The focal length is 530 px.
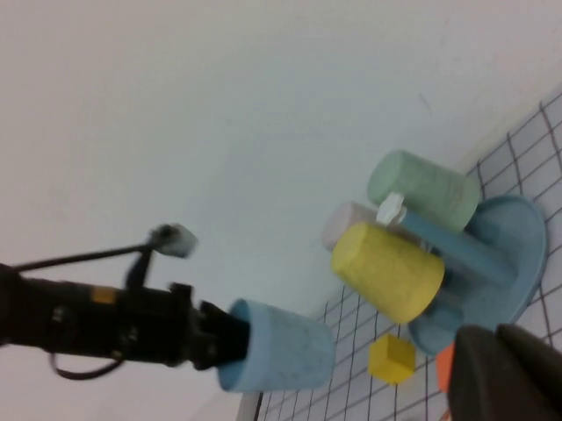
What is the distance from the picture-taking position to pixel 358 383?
0.583 metres

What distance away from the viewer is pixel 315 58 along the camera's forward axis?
0.548 m

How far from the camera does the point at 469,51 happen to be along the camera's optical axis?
1.709ft

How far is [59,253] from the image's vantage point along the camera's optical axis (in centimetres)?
78.7

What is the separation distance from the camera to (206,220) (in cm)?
70.4

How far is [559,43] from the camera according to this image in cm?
50.3

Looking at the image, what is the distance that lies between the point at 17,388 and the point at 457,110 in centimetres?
97.0

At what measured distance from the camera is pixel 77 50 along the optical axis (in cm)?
58.1

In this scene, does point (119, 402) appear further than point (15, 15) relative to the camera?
Yes

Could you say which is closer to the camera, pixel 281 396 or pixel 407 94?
pixel 407 94

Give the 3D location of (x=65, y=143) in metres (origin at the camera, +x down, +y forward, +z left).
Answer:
(-0.091, 0.660, 0.258)

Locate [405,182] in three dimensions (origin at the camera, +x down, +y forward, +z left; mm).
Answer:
(-28, 433, -107)

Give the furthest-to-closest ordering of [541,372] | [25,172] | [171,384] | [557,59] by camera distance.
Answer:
[171,384]
[25,172]
[557,59]
[541,372]

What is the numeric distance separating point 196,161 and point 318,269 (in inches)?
8.89

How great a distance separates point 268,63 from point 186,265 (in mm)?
330

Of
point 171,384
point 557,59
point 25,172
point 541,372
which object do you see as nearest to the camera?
point 541,372

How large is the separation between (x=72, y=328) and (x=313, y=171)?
345mm

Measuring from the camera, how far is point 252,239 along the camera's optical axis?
28.09 inches

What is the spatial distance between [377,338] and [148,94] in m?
0.375

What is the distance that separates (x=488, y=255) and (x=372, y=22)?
0.248 meters

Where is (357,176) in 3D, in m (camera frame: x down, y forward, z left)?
(-0.048, 0.627, -0.099)

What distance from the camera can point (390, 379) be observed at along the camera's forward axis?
0.514 m

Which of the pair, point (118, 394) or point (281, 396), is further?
point (118, 394)
